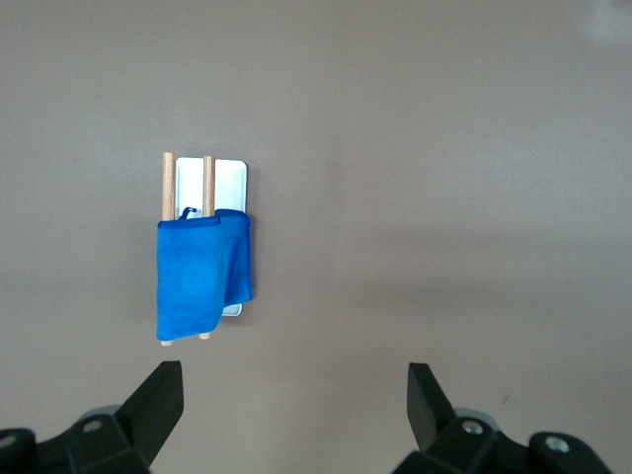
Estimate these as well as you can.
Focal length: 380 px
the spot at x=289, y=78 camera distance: 56.6 cm
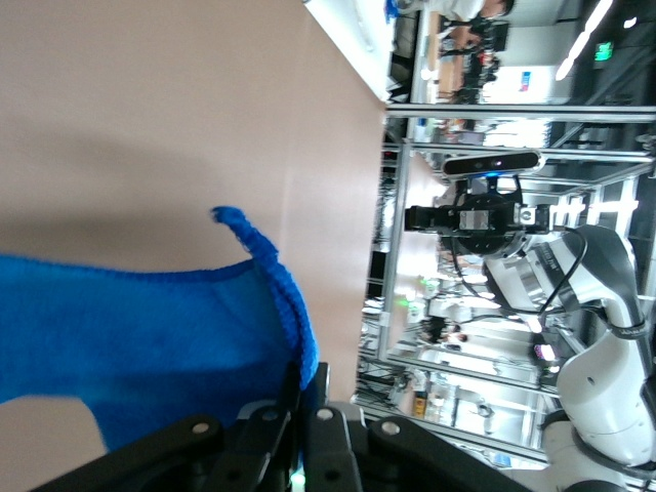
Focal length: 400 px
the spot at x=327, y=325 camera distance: 108.2 cm
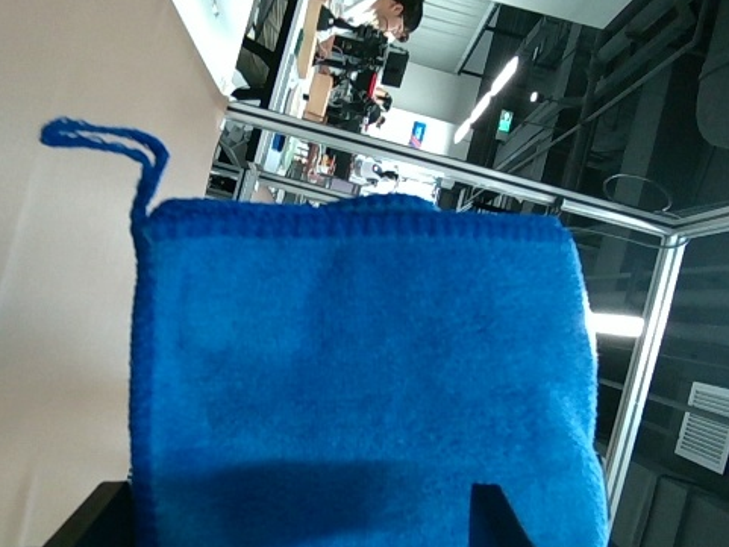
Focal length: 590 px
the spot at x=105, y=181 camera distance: 82.5 cm
